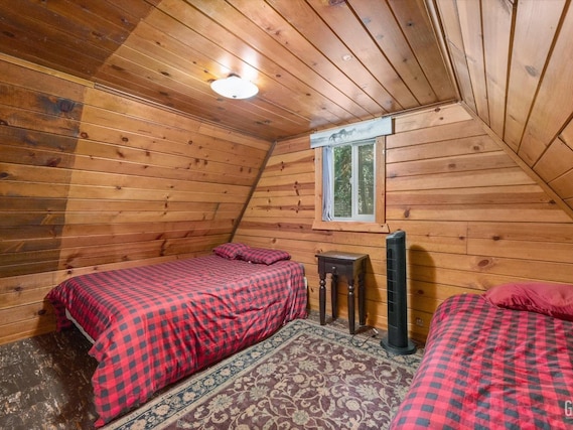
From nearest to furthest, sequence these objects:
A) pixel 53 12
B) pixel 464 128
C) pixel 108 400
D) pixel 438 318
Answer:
pixel 53 12
pixel 108 400
pixel 438 318
pixel 464 128

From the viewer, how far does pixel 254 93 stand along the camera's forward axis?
6.22ft

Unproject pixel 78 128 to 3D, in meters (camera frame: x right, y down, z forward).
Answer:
(-1.43, -0.59, 1.92)

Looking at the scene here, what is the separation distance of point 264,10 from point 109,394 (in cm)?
208

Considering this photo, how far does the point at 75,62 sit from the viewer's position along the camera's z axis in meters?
1.57

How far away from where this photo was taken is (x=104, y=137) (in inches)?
81.5

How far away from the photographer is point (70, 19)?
48.4 inches

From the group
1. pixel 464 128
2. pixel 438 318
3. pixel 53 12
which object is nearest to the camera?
pixel 53 12

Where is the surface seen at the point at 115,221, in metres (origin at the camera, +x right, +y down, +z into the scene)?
(-1.61, 0.06, 2.63)

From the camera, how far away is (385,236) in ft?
8.66

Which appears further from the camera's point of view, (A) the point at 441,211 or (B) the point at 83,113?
(A) the point at 441,211

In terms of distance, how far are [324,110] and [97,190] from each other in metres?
2.01

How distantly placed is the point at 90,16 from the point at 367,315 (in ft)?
9.59

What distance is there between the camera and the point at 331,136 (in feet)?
9.46

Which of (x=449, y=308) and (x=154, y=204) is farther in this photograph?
(x=154, y=204)

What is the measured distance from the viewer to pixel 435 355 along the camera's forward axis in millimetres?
1272

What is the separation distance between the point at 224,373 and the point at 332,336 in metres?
1.01

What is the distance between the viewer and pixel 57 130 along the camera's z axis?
186 cm

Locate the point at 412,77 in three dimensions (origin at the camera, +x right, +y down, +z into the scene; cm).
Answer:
(79, -87, 179)

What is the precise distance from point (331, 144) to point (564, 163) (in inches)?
72.3

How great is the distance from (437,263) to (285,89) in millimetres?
1840

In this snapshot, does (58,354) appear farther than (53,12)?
Yes

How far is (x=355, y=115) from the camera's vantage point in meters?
2.56
